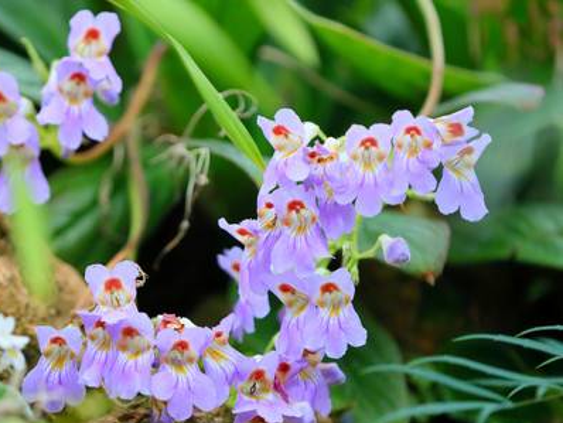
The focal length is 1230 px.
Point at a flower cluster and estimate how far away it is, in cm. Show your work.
Pixel: (178, 372)
Opposite edges: (37, 330), (326, 415)
Size in pixels = √((326 − 37)² + (415 − 330)²) = 301 px
Real size ≈ 9.8 cm
Distance from the camera = focal length × real size / size in pixels = 1230 × 9.8 / 301 = 40.0 cm
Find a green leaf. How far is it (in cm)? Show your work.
Pixel: (440, 379)
Opposite edges: (369, 368), (505, 398)
Size in pixels = √((505 − 369)² + (398 − 368)²) = 139 px
Real size ≈ 4.6 cm
Distance from the camera = focal length × real size / size in pixels = 1230 × 4.6 / 139 = 40.7 cm
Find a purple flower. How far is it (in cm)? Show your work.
Pixel: (96, 50)
Opposite edges: (85, 10), (112, 103)
Size in pixels = √((112 − 85)² + (103 − 10)²) = 97 px
Real size ≈ 3.7 cm
Distance from the camera = focal length × real size / size in pixels = 1230 × 3.7 / 97 = 46.9 cm
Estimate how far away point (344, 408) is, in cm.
48.1
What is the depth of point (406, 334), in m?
0.615
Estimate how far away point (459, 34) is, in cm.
69.6
